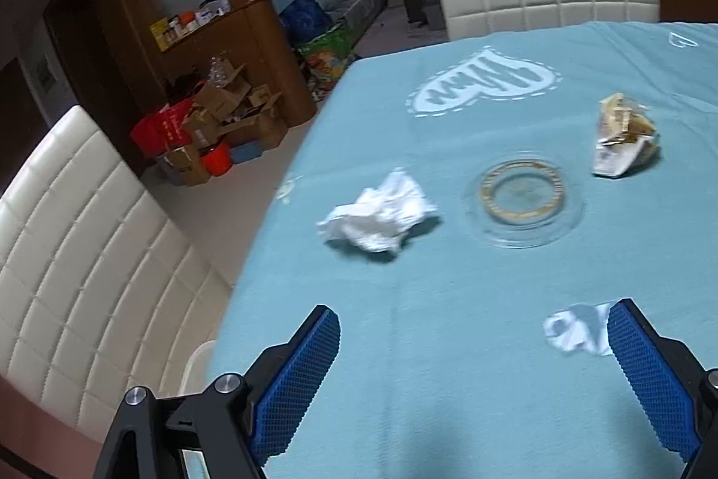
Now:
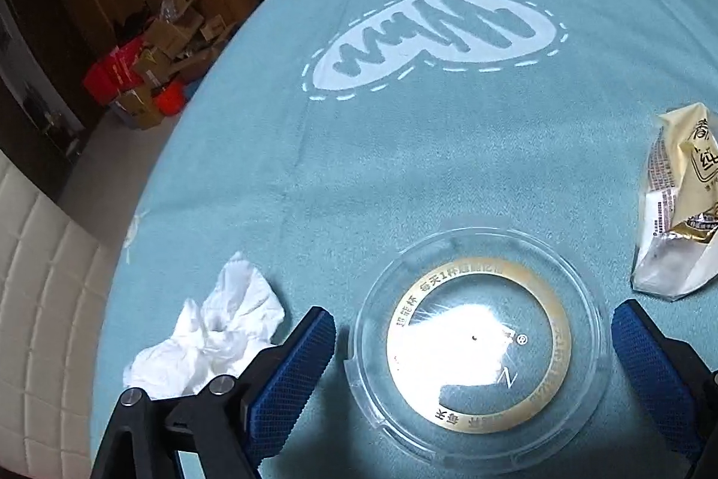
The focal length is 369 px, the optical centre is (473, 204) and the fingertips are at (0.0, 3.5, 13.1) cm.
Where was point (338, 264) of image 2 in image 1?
[450, 177]
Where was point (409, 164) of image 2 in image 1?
[481, 138]
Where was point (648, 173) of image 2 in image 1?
[598, 130]
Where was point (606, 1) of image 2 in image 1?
[587, 57]
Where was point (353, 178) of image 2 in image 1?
[452, 146]
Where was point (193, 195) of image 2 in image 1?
[340, 164]
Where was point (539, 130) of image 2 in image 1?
[547, 121]
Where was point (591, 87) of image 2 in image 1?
[575, 101]
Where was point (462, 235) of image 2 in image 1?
[511, 161]
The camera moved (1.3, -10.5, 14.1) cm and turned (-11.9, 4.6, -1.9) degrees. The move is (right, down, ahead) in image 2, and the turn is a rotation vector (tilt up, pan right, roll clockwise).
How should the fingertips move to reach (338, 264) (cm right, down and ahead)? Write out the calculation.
In image 1: (450, 177)
Lens distortion: small
With the camera's turn undone = (450, 177) rotated by (11.9, -4.6, 1.9) degrees = (421, 96)
Parallax in y = 96 - 264 = -168 px
Pixels from centre = 96 - 204 = -108 px
Depth = (focal length * move down - pixels from centre * move ahead) / parallax = (369 * (-10.5) - (-108) * 14.1) / (-168) = (-3874.5 - (-1522.8)) / (-168) = -2351.7 / (-168) = 14.0 cm
Right of the camera: about -5.5 cm
Down from the camera: about 2.4 cm
From the fingertips = (right, down, depth) - fingertips = (-5.5, 2.4, 14.0) - (0.0, 3.5, 13.1) = (-5.5, -1.1, 0.9) cm
Would the fingertips close on that exact spot? no
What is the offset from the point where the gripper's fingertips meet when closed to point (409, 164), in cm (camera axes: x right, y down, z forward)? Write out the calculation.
In image 1: (481, 138)
Lens distortion: small
With the camera's turn undone = (481, 138) rotated by (11.9, -4.6, 1.9) degrees = (454, 54)
Parallax in y = 54 - 164 = -110 px
Pixels from centre = 54 - 204 = -150 px
Depth = (focal length * move down - pixels from centre * move ahead) / parallax = (369 * (-10.5) - (-150) * 14.1) / (-110) = (-3874.5 - (-2115)) / (-110) = -1759.5 / (-110) = 16.0 cm
Right of the camera = (x - centre x) * depth / focal length = (409 - 473) * 16.0 / 369 = -2.8 cm
Down from the camera = (y - centre y) * depth / focal length = (164 - 204) * 16.0 / 369 = -1.7 cm
From the fingertips = (right, down, depth) - fingertips = (-2.8, -1.7, 16.0) - (0.0, 3.5, 13.1) = (-2.8, -5.2, 2.9) cm
Would the fingertips close on that exact spot? no
